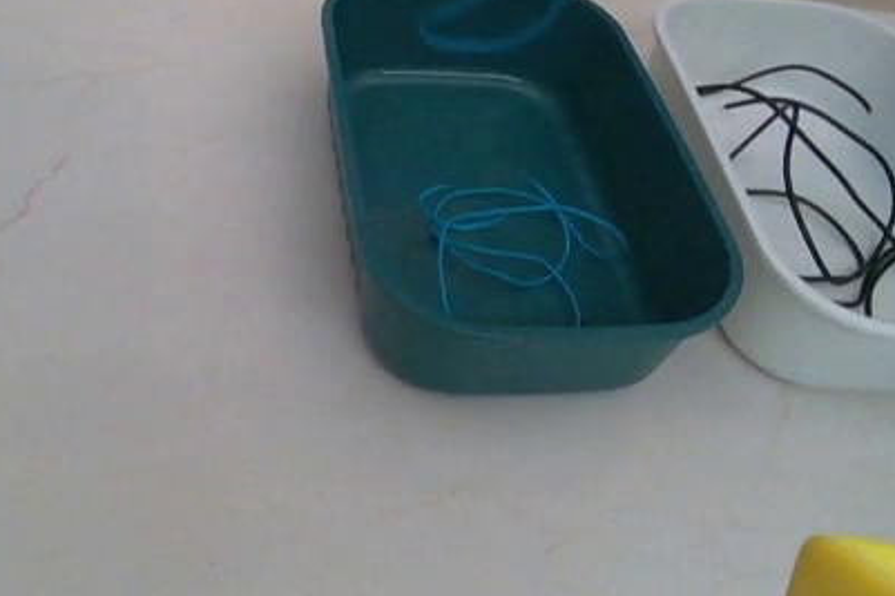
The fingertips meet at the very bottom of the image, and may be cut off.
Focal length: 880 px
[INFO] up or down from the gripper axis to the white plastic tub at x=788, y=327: down
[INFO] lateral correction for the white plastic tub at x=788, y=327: right
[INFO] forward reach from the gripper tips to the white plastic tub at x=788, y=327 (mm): 259
